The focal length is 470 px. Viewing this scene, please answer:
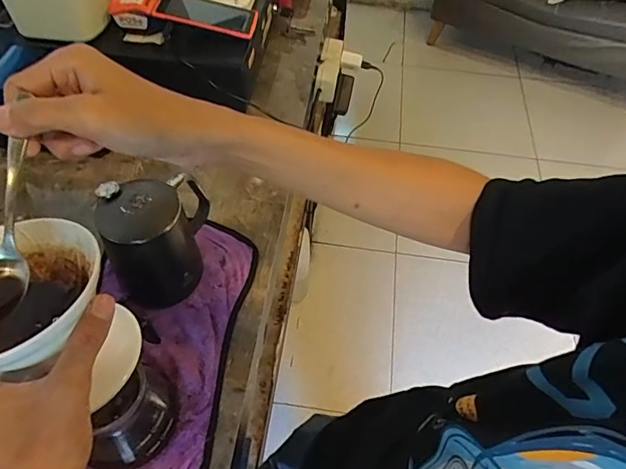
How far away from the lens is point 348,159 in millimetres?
338

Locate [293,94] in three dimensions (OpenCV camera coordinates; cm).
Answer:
(-3.5, -24.7, 83.6)

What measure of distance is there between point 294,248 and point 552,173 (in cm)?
157.9

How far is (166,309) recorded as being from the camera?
0.573 m

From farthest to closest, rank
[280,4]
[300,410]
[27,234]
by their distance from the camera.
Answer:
[300,410] > [280,4] > [27,234]

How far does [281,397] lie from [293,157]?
1.223 metres

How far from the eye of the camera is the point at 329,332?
1.520 metres

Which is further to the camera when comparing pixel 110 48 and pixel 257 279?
pixel 110 48

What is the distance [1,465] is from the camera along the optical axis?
264 mm

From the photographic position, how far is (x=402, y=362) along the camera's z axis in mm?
1534

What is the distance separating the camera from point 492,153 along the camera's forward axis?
2158 millimetres

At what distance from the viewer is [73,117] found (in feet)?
0.867

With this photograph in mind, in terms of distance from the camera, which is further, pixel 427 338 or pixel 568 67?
pixel 568 67

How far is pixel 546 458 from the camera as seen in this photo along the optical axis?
0.227m

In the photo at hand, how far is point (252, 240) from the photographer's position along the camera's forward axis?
0.645 metres

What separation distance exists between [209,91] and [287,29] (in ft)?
1.000

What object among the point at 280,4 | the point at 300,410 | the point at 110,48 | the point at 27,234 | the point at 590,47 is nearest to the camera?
the point at 27,234

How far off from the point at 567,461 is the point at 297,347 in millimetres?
1306

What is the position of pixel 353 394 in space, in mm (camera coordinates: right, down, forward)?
(127, 503, 1489)

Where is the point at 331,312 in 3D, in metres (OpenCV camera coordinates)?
(0.059, 0.252, 1.526)

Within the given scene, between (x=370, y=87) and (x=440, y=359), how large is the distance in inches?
36.51

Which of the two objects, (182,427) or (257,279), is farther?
(257,279)

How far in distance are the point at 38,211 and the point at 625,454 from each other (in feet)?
2.169
